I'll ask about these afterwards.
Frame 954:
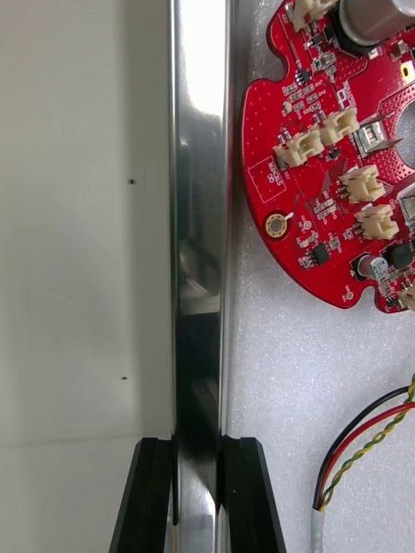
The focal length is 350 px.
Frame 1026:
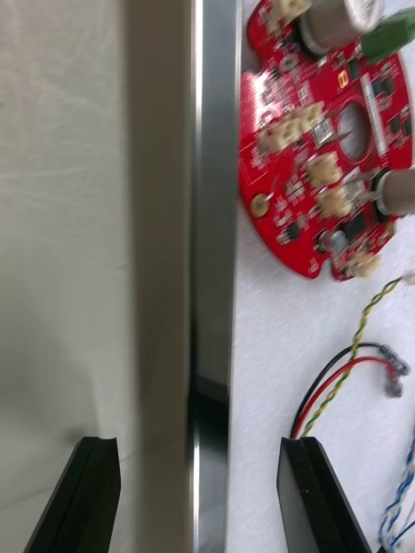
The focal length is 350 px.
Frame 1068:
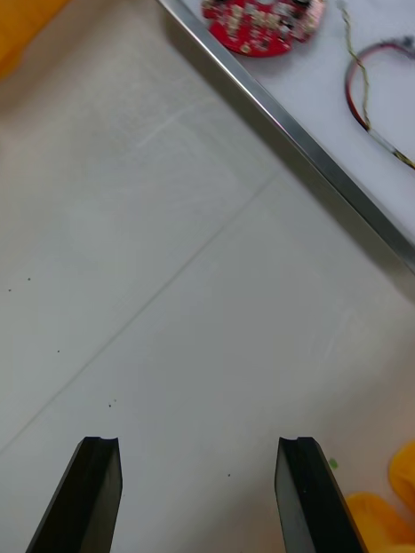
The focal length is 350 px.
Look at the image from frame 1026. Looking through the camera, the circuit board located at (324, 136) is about 10.8 cm away.
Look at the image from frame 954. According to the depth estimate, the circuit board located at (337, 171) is 9.8 cm from the camera.
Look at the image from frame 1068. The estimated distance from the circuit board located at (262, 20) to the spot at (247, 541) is 40.4 cm.
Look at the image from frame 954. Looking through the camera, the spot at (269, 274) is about 11.7 cm away.
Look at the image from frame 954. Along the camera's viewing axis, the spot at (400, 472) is 15.4 cm out.
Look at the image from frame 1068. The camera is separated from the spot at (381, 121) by 27.5 cm.
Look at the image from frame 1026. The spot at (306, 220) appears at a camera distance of 11.1 cm.
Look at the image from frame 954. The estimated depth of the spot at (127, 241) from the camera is 10.6 cm.
